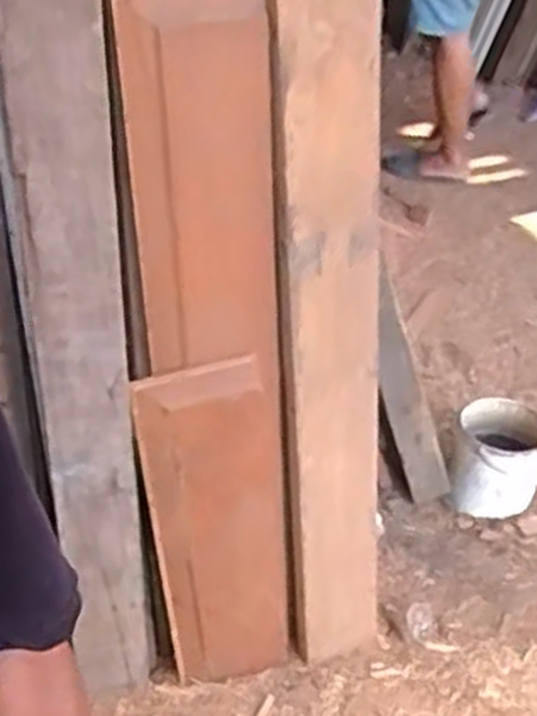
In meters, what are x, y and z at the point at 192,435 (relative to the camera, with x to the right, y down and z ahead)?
(-0.108, 0.110, 1.355)

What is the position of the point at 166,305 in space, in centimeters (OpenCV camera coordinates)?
(-13.5, -6.8, 128.3)

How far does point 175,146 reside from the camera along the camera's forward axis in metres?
1.208

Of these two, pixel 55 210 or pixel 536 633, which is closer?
pixel 55 210

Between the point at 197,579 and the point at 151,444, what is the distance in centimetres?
24.8

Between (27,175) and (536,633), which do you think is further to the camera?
(536,633)

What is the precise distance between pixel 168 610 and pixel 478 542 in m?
0.682

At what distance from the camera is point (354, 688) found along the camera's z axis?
157.0cm

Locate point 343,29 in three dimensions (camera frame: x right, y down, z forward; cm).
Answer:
(8.6, -39.3, 124.3)

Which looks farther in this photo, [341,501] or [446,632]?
[446,632]

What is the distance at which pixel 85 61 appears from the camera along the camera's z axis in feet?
3.619

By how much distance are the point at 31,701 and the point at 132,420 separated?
36.22 inches

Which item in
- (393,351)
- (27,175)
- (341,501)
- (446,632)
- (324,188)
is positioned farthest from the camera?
(393,351)

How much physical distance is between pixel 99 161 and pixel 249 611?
73.5 centimetres

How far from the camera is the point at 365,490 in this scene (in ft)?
5.111

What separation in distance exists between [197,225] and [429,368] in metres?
1.242

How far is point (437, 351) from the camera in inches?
94.42

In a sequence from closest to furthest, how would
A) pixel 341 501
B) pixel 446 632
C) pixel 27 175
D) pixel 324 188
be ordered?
pixel 27 175 < pixel 324 188 < pixel 341 501 < pixel 446 632

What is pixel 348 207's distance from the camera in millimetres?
1322

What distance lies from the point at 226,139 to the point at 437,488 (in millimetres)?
980

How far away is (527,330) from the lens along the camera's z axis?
2503 mm

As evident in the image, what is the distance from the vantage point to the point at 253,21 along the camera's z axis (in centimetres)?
114.1

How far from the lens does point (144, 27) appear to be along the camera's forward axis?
44.69 inches
